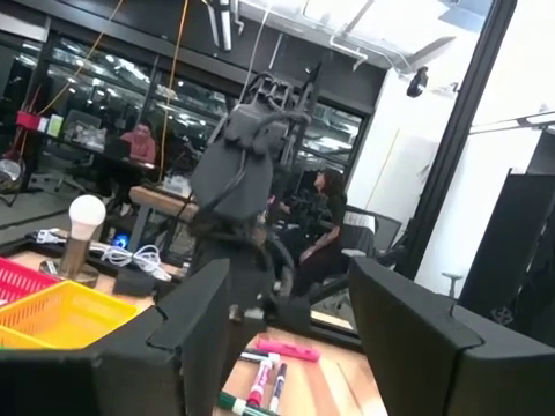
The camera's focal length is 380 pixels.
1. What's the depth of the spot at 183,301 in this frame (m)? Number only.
0.08
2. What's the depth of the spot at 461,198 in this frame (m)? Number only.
3.80
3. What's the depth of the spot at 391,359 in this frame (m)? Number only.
0.08
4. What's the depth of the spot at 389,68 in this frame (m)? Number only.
4.46
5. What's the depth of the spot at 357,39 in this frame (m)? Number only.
4.24
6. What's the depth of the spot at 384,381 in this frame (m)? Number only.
0.09
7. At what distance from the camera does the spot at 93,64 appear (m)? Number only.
3.97
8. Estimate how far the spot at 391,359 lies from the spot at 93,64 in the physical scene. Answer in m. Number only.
4.67
